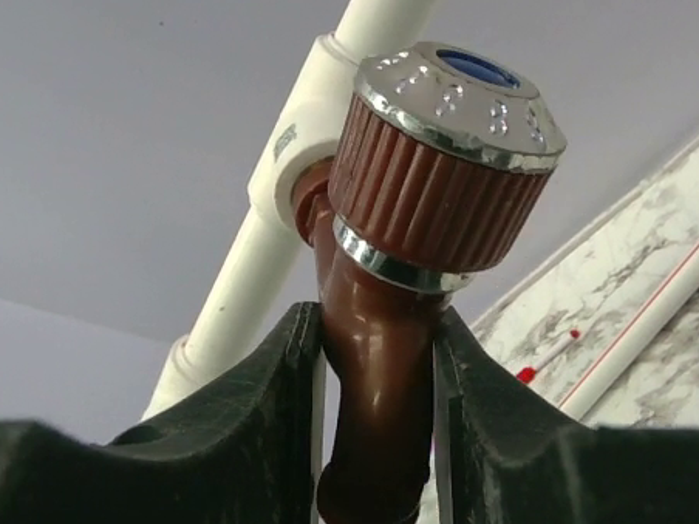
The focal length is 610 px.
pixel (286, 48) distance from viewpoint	0.548 meters.
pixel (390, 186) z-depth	0.109 meters.
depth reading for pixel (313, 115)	0.185 meters.
